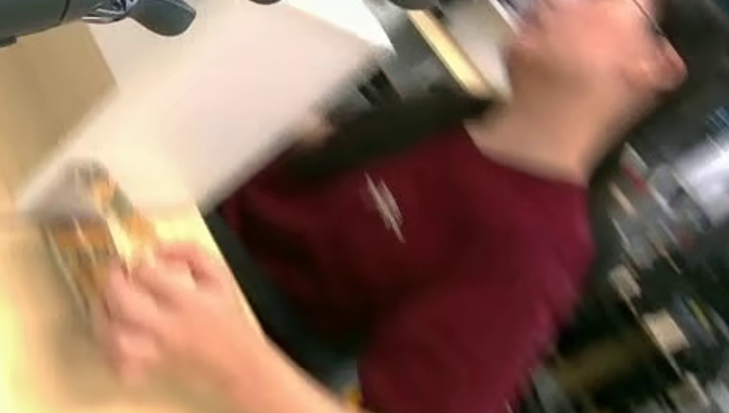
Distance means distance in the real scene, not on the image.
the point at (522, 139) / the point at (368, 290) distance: 0.249 m
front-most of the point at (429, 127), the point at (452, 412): the point at (452, 412)
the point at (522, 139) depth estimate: 0.806 m
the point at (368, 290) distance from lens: 0.770 m
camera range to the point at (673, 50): 0.761 m
